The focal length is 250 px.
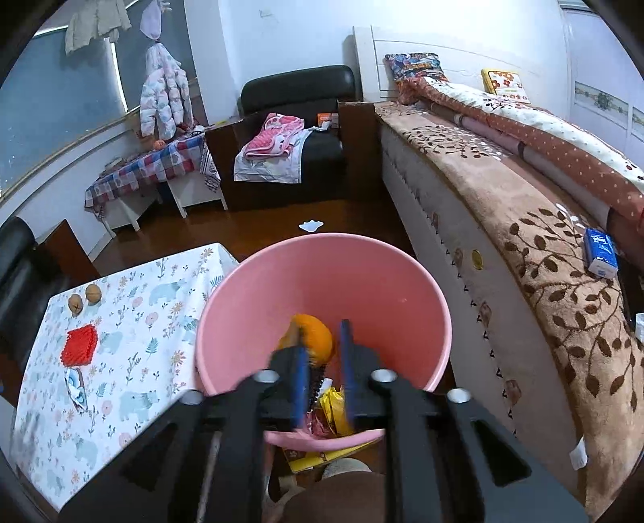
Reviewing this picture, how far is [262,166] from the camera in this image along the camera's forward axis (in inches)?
46.57

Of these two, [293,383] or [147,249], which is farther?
[147,249]

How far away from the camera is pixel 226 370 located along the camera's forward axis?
0.20 metres

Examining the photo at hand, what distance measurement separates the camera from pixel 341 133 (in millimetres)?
1115

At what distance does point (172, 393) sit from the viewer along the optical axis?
0.619ft

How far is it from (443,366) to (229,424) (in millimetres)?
150

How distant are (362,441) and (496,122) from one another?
83.9 cm

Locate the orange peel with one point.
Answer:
[316, 340]

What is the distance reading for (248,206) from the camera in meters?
1.42

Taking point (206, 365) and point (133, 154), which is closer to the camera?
point (206, 365)

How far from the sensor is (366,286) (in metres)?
0.29

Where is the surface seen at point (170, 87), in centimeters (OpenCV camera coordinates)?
(-105.4, -122.3, 112.9)

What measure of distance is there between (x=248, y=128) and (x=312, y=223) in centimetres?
71.6

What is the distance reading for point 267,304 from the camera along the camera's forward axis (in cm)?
29.2

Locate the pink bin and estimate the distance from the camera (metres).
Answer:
(225, 297), 0.241 metres

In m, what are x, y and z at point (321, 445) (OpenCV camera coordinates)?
(-0.001, 0.110, 0.123)

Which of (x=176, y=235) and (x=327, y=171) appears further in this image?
(x=176, y=235)

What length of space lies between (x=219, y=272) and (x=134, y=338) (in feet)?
0.50

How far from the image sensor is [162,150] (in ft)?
3.84
